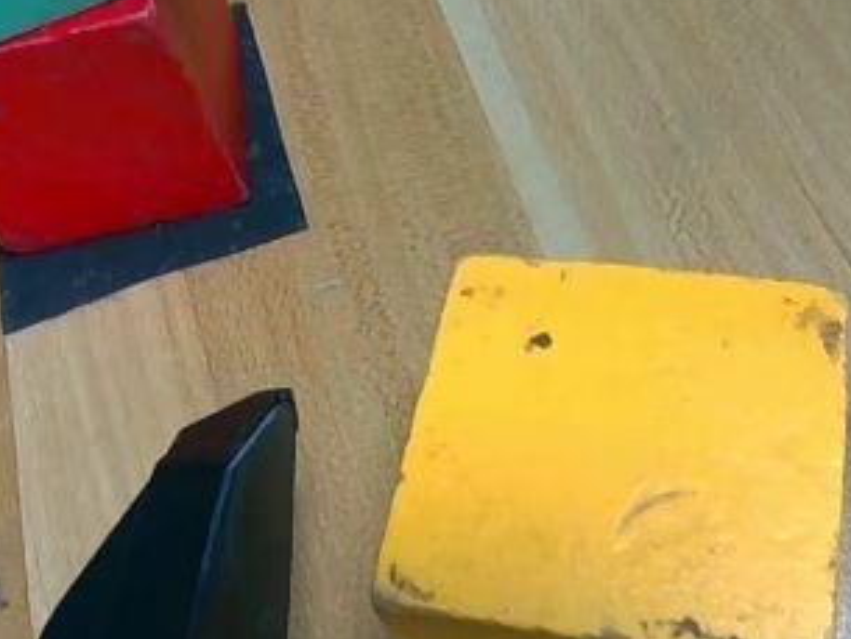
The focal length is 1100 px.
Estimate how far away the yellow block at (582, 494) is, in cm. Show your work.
Actual size ≈ 4.1 cm
Edges: (400, 469), (842, 530)
Size in the image = √((842 - 400)² + (530 - 469)²) = 446 px
Depth = focal length · actual size / size in the image = 1100 · 4.1 / 446 = 10.1 cm
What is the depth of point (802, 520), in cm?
9.8
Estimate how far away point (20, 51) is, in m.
0.137
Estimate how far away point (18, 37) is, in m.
0.136
